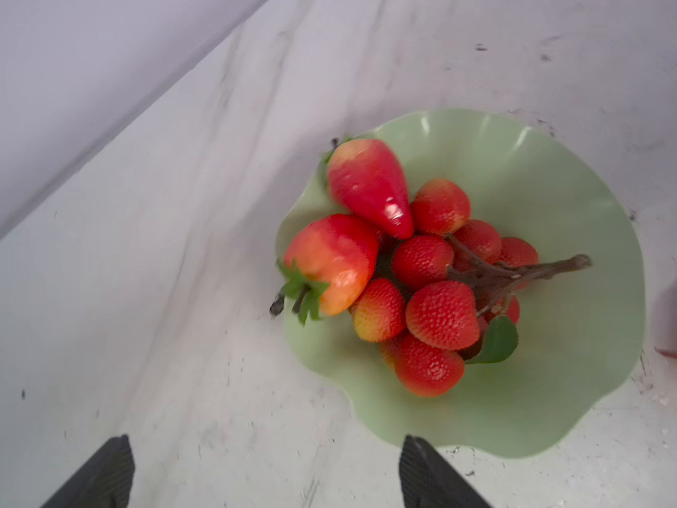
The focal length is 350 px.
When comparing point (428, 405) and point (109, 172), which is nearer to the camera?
point (428, 405)

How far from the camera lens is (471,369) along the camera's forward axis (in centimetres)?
26.9

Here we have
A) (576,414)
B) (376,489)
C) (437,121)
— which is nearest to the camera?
(576,414)

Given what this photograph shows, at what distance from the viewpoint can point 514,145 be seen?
0.943 feet

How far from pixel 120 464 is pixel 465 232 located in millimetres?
242

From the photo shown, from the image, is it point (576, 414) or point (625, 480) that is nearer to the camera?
point (576, 414)

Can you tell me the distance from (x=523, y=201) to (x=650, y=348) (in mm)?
131

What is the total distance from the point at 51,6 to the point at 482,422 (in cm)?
46.1

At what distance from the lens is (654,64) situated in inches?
14.57

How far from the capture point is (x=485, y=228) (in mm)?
266

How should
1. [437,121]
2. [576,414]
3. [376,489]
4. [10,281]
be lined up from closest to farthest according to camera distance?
[576,414] → [376,489] → [437,121] → [10,281]

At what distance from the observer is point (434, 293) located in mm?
216

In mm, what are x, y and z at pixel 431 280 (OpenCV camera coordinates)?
(58, 16, 244)

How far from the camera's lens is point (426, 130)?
293mm

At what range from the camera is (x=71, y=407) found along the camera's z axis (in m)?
0.28

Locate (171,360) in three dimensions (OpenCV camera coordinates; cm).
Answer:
(-15.3, 9.0, 29.0)

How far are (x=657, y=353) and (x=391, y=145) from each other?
0.772 ft

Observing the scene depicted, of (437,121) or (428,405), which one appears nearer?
(428,405)

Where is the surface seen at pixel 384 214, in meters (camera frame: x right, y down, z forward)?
(0.028, -0.024, 0.244)

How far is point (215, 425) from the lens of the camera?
0.905 feet

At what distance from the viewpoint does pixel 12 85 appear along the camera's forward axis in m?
0.28

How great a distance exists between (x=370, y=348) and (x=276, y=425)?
98 mm

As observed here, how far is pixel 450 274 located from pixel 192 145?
0.28 meters
